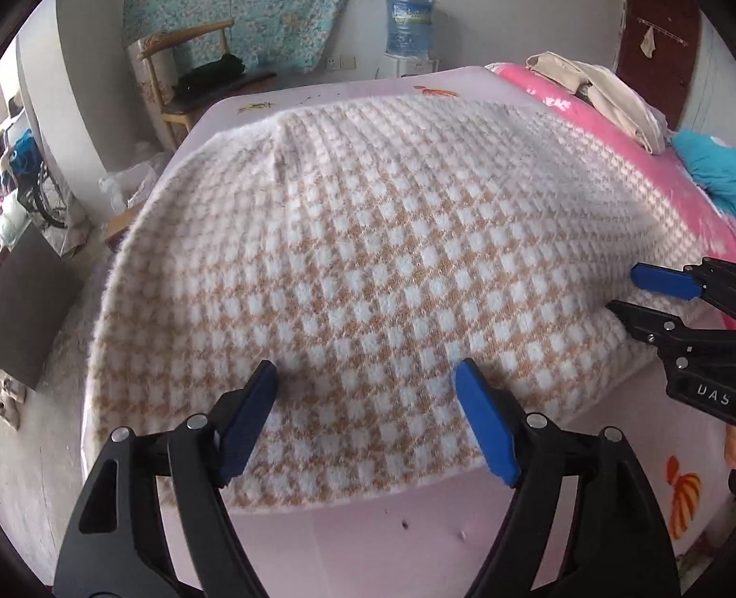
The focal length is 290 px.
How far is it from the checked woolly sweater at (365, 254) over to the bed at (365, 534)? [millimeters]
Looks like 120 mm.
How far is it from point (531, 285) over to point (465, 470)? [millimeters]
Looks like 81 mm.
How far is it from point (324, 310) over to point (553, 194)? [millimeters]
Looks like 145 mm.
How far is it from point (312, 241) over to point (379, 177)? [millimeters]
Looks like 51 mm.
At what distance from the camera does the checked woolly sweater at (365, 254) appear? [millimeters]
I'd say 125 mm.
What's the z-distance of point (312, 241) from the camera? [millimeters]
About 130 mm.
